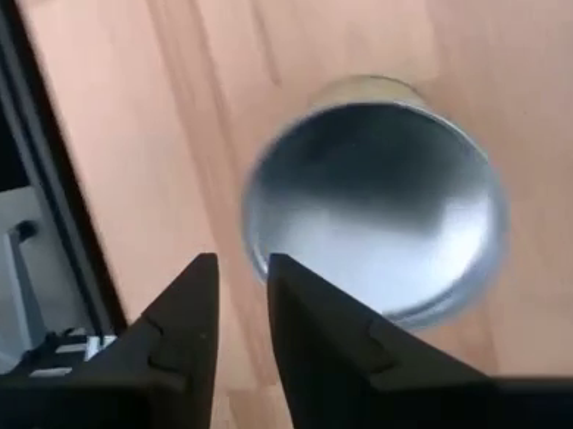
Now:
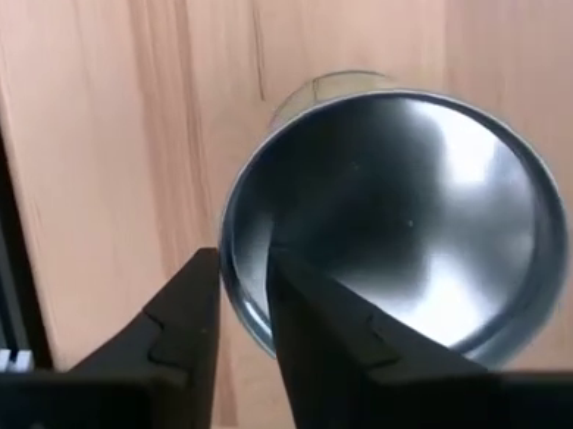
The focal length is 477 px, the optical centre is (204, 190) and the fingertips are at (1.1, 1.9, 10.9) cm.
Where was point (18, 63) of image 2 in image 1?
[75, 97]
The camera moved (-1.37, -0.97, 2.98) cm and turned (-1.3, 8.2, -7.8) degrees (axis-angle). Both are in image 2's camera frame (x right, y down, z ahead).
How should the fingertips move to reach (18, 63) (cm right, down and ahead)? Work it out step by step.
Match in image 1: (75, 97)
Lens distortion: small
Without the rotation = (75, 97) rotated by (1.3, -8.2, 7.8) degrees = (13, 58)
Disparity in x = 13 − 18 = -5 px, too small to triangulate
Estimated depth ≈ 20.7 cm
Right of the camera = (x − centre x) × depth ÷ focal length = (18 − 204) × 20.7 ÷ 477 = -8.1 cm
Down from the camera = (y − centre y) × depth ÷ focal length = (63 − 190) × 20.7 ÷ 477 = -5.5 cm
From the fingertips = (right, down, depth) − fingertips = (-8.1, -5.5, 20.7) − (1.1, 1.9, 10.9) = (-9.2, -7.4, 9.8) cm
Would the fingertips close on that exact spot? no
